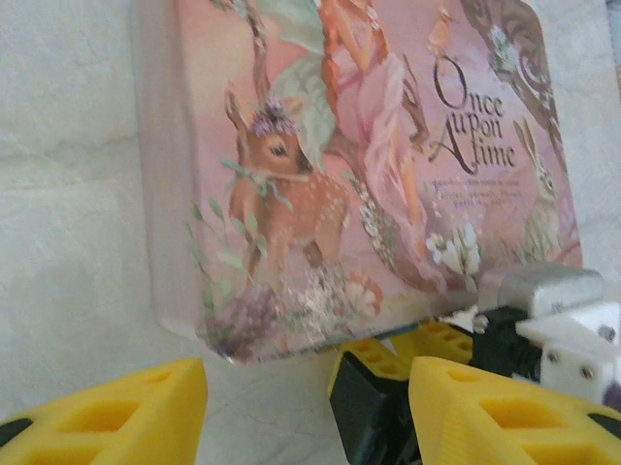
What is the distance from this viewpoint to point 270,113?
0.417 ft

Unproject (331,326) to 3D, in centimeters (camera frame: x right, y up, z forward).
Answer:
(0.9, -3.2, 13.1)

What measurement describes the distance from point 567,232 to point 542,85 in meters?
0.095

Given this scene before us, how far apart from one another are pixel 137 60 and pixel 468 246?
7.36 inches

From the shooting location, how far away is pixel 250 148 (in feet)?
0.399

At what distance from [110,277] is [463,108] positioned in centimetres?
18.9

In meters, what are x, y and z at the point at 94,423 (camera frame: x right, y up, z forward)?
(-0.039, -0.036, 0.070)

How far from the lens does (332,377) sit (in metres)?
0.204

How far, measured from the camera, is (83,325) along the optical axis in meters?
0.165

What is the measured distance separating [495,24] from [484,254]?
0.448 feet

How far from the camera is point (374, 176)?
0.496 ft

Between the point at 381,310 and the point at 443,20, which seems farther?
the point at 443,20

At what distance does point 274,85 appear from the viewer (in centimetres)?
12.9

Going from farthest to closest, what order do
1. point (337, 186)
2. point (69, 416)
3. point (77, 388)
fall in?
point (77, 388)
point (337, 186)
point (69, 416)

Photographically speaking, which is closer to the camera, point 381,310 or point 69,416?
point 69,416

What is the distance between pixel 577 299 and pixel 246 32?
0.146 meters

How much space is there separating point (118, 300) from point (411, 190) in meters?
0.140

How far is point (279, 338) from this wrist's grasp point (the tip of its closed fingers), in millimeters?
28

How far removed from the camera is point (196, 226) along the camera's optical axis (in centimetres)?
11.0

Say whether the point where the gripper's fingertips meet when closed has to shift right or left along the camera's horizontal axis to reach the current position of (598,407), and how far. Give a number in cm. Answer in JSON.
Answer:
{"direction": "right", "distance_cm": 5.0}

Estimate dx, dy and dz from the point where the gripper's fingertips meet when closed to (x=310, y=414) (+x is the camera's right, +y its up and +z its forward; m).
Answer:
(0.003, -0.069, 0.126)

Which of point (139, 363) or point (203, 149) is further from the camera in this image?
point (139, 363)

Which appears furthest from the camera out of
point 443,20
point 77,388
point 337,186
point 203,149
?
point 443,20

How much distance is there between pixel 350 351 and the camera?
0.195 meters

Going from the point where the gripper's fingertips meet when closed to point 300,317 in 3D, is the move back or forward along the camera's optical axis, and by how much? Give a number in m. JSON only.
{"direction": "forward", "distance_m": 0.031}

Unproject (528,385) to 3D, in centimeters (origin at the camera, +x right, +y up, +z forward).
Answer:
(4.3, -2.9, 7.3)

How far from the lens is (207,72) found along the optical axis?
0.116m
